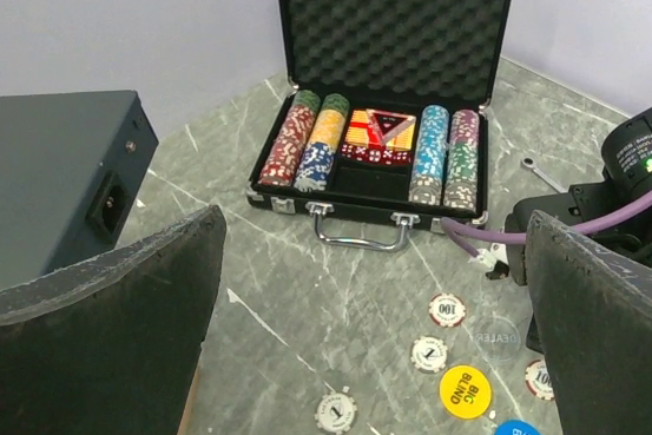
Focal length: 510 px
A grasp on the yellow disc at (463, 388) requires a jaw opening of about 0.048 metres.
